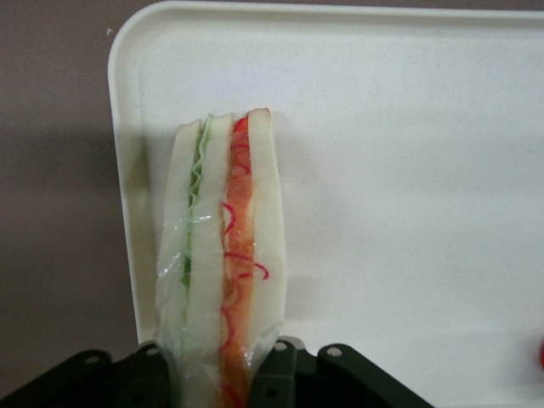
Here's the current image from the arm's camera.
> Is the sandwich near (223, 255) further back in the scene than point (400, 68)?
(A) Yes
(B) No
B
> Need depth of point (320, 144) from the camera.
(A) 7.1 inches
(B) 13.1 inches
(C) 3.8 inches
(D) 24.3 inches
A
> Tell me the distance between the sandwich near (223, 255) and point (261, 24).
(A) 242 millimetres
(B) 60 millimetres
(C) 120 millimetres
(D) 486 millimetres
C
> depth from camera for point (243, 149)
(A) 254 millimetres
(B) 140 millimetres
B
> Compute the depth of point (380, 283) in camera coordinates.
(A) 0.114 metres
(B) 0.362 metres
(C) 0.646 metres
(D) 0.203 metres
D
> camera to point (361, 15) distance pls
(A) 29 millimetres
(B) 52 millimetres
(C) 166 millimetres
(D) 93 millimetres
C
